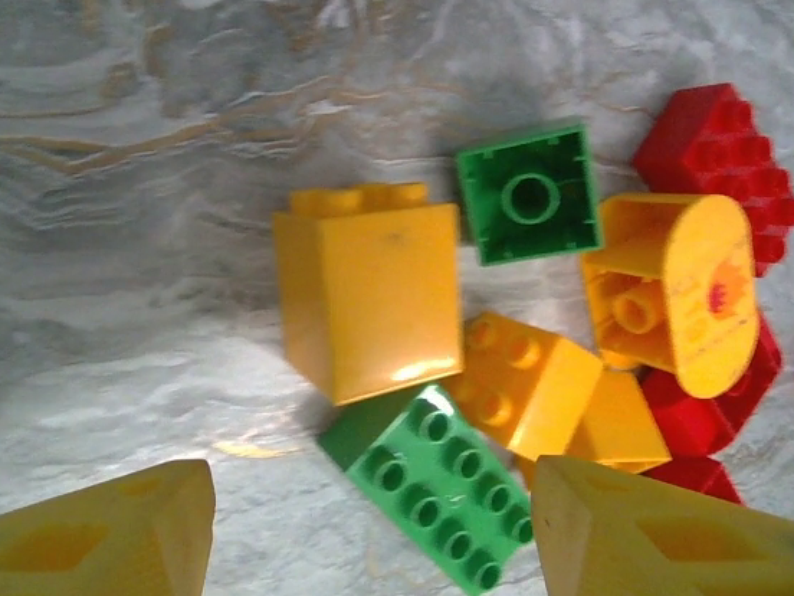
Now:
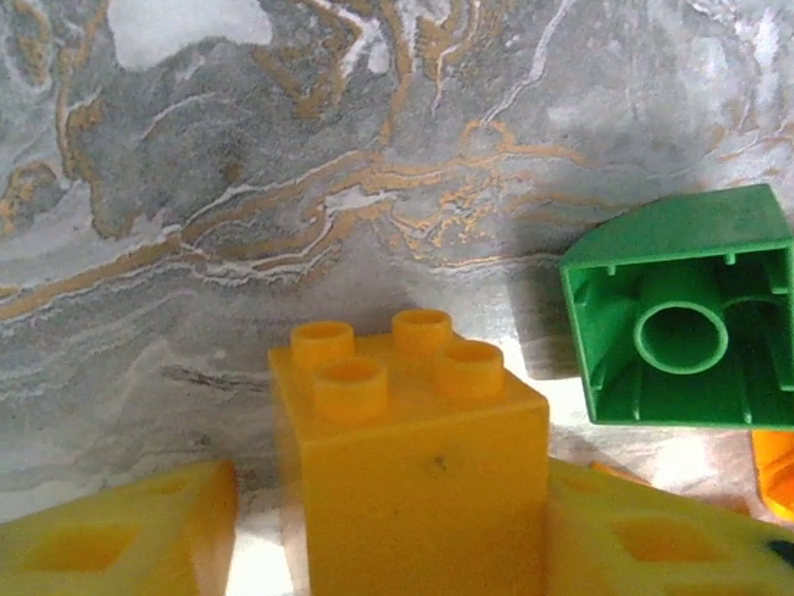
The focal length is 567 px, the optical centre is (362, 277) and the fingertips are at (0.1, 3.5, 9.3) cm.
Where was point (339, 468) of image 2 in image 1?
[336, 237]
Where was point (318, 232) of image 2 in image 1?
[304, 127]
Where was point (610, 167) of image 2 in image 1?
[486, 103]
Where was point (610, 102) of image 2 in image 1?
[483, 61]
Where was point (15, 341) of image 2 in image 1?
[104, 184]
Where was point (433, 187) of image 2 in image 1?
[375, 105]
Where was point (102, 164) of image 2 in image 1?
[168, 68]
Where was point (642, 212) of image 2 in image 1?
[505, 132]
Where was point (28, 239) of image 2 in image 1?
[117, 113]
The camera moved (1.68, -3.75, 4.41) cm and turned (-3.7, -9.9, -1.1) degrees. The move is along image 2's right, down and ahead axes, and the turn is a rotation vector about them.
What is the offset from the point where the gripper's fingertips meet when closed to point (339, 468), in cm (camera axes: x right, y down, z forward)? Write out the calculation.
Same point in image 1: (336, 237)
Lens distortion: small
Without the rotation = (336, 237) rotated by (3.7, 9.9, 1.1) degrees = (436, 200)
Disparity in y = 200 - 468 = -268 px
Pixels from centre = 200 - 277 = -77 px
Depth = (focal length × move down - pixels from centre × move ahead) / disparity = (567 × (-3.75) - (-77) × 4.41) / (-268) = (-2126.25 - (-339.57)) / (-268) = -1786.68 / (-268) = 6.7 cm
Right of the camera = (x - centre x) × depth / focal length = (339 - 362) × 6.7 / 567 = -0.3 cm
Down from the camera = (y - centre y) × depth / focal length = (468 - 277) × 6.7 / 567 = 2.3 cm
Offset = (right, down, depth) - fingertips = (-0.3, 2.3, 6.7) - (0.1, 3.5, 9.3) = (-0.4, -1.2, -2.6) cm
Is that point where the fingertips would close? no
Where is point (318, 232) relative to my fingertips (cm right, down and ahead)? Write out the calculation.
Same point in image 1: (304, 127)
Lens distortion: small
Without the rotation = (304, 127) rotated by (3.7, 9.9, 1.1) degrees = (405, 87)
Disparity in y = 87 - 232 = -145 px
Pixels from centre = 87 - 277 = -190 px
Depth = (focal length × move down - pixels from centre × move ahead) / disparity = (567 × (-3.75) - (-190) × 4.41) / (-145) = (-2126.25 - (-837.9)) / (-145) = -1288.35 / (-145) = 8.9 cm
Right of the camera = (x - centre x) × depth / focal length = (318 - 362) × 8.9 / 567 = -0.7 cm
Down from the camera = (y - centre y) × depth / focal length = (232 - 277) × 8.9 / 567 = -0.7 cm
Offset = (right, down, depth) - fingertips = (-0.7, -0.7, 8.9) - (0.1, 3.5, 9.3) = (-0.8, -4.2, -0.4) cm
Is that point where the fingertips would close? no
